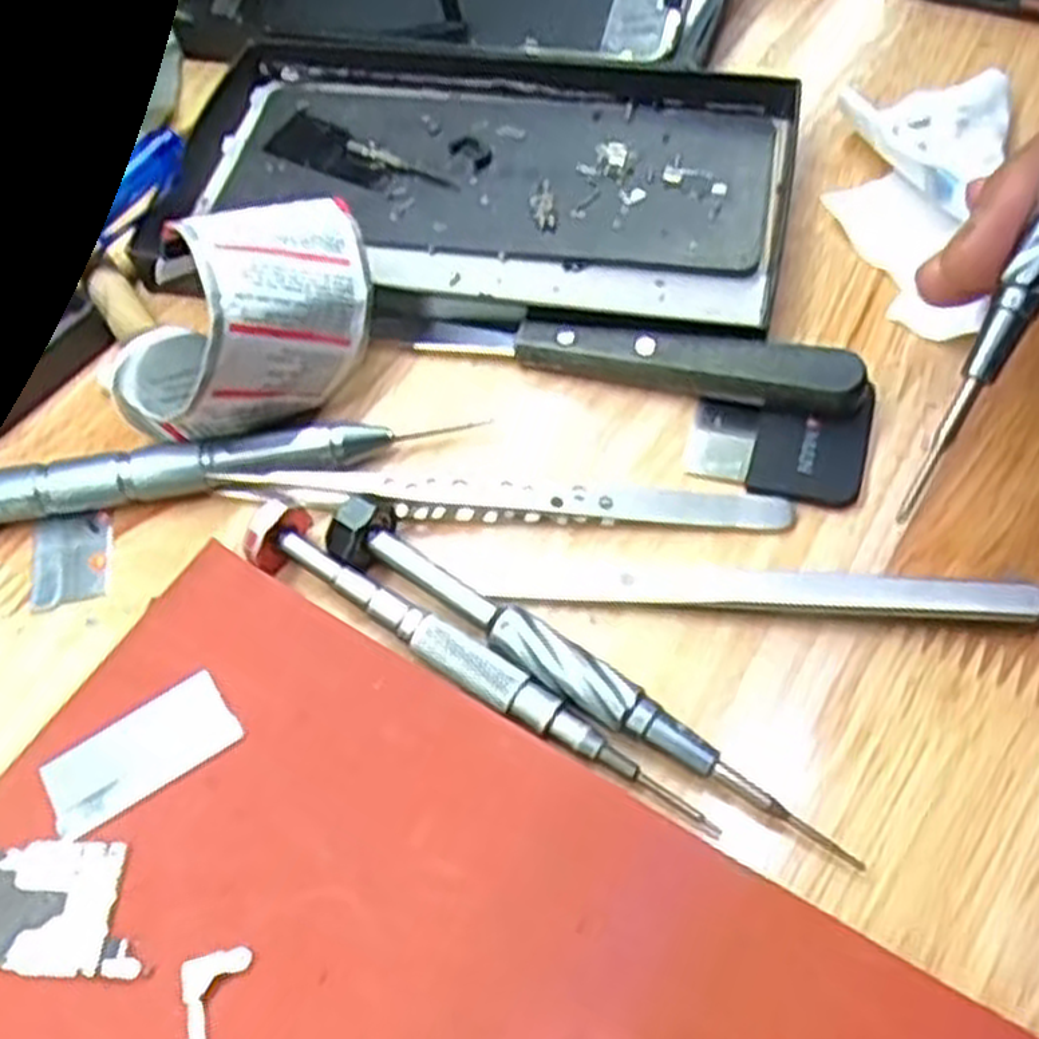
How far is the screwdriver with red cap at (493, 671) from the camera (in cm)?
22.2
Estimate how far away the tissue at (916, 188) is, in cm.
28.8
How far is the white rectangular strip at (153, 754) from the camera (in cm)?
21.8
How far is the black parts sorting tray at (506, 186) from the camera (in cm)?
30.0
